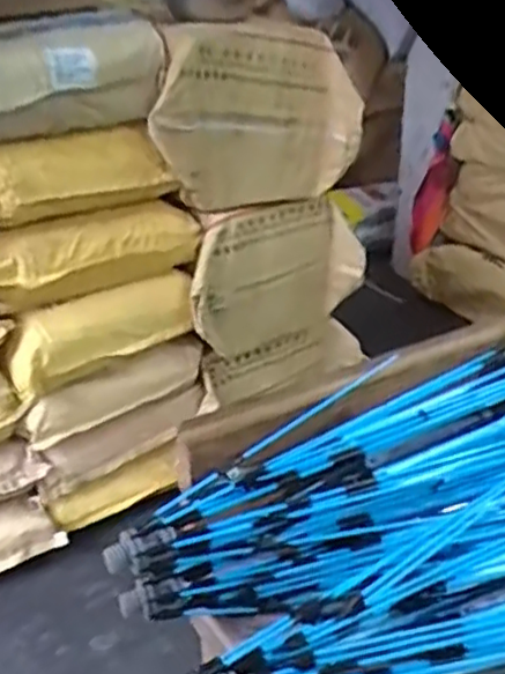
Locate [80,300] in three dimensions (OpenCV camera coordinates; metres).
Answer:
(-0.309, -0.065, 1.359)

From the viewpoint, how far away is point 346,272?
1569 mm

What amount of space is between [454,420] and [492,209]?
5.519ft

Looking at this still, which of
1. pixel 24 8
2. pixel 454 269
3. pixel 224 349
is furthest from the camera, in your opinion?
pixel 454 269

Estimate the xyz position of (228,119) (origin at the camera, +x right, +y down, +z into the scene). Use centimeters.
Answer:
(-4.2, -38.3, 134.8)

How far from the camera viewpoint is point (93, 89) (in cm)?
125.5

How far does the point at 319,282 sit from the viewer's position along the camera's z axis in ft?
5.428

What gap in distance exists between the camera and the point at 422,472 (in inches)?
17.89

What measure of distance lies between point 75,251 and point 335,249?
57.8cm

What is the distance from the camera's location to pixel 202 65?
1.266m

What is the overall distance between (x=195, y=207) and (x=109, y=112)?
228mm

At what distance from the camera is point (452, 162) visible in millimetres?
2243

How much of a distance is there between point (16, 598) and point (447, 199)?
5.367ft

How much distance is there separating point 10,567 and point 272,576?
115.1 centimetres

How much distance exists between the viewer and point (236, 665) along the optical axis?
37.4 centimetres

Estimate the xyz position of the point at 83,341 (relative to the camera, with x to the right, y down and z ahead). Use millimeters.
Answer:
(-309, 9, 1385)

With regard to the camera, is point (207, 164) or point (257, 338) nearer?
point (207, 164)

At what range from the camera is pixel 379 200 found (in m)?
2.707

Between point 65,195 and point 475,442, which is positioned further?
point 65,195

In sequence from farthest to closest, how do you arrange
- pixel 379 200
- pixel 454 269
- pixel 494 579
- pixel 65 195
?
pixel 379 200
pixel 454 269
pixel 65 195
pixel 494 579

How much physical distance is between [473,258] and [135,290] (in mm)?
1152

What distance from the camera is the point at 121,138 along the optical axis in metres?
1.319

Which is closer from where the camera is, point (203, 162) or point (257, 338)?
point (203, 162)
